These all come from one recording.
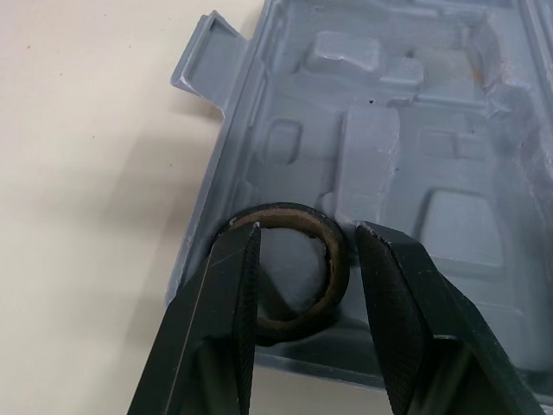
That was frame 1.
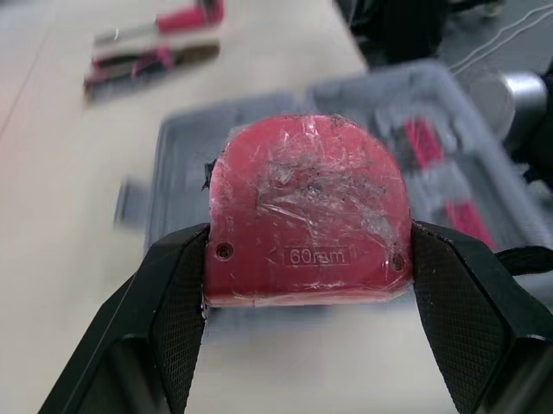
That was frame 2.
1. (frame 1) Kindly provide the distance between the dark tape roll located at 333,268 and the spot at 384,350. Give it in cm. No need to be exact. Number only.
3
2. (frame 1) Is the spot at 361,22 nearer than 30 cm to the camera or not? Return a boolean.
true
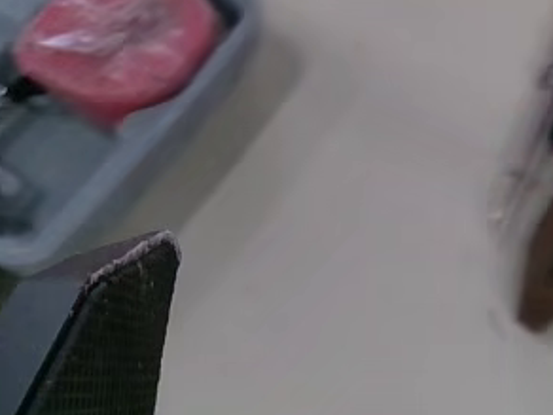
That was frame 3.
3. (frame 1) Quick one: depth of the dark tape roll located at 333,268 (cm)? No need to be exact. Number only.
10
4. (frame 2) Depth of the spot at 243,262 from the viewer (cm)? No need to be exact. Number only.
9
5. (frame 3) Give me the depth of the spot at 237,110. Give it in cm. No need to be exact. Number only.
25
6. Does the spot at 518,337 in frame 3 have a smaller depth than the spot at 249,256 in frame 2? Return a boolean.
false
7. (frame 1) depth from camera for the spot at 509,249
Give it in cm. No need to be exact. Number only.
11
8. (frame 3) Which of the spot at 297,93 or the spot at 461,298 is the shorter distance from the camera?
spot at 461,298
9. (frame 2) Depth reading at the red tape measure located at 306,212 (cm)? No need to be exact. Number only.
9
